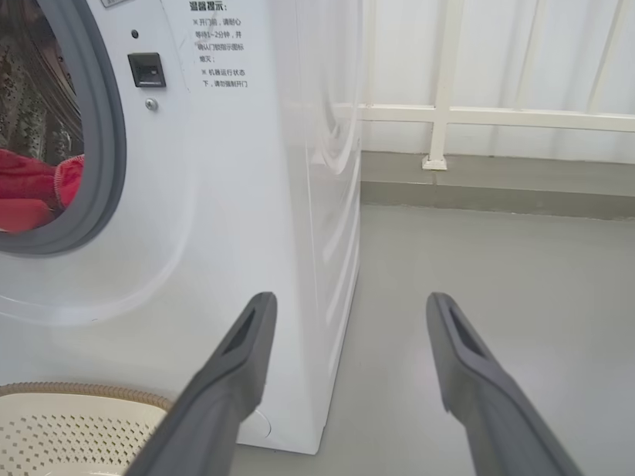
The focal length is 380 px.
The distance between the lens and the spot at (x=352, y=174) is 58.9 cm.
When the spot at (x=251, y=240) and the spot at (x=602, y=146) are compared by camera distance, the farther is the spot at (x=602, y=146).
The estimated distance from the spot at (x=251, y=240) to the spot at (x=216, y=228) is 2.8 cm.
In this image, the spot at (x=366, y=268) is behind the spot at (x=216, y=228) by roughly 55.6 cm.
